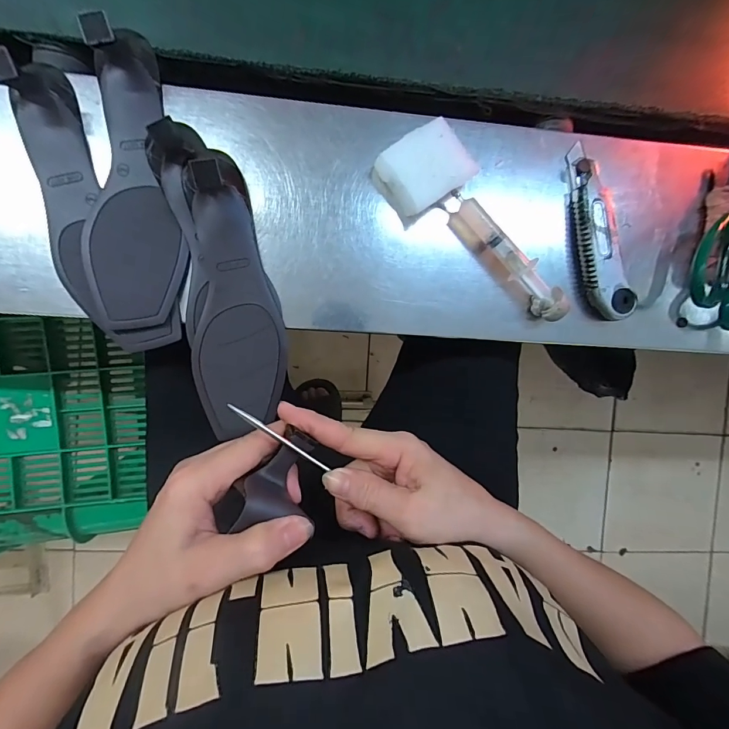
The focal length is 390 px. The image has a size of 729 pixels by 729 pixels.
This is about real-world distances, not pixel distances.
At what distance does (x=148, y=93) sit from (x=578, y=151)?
383mm

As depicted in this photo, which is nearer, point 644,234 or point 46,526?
point 644,234

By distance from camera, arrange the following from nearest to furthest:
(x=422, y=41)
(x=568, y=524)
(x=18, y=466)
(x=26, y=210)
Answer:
(x=26, y=210) < (x=422, y=41) < (x=18, y=466) < (x=568, y=524)

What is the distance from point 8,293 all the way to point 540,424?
4.446 feet

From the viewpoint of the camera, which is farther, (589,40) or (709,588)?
(709,588)

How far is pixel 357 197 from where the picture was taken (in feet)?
1.15

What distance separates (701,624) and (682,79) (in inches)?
70.62

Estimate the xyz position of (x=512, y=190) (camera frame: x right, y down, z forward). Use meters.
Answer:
(0.138, -0.162, 0.368)

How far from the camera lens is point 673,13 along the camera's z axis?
38.9cm

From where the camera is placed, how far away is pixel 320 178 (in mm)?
349

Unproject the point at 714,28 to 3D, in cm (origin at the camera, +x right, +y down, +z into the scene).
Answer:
(35.4, -34.0, 39.9)

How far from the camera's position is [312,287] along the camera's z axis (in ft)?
1.16

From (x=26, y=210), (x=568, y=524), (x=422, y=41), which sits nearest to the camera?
(x=26, y=210)

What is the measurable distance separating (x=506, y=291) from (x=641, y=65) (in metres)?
0.27

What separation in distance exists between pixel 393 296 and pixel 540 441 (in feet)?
3.93

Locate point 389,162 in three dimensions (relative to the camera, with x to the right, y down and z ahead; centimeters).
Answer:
(2.1, -16.8, 32.8)

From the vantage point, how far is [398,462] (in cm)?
25.8

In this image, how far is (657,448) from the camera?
53.60 inches

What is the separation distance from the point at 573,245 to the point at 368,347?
2.721 ft

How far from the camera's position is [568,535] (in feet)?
4.50

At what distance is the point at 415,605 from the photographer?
0.617 ft

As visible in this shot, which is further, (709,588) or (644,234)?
(709,588)

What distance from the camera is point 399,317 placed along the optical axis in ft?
1.19
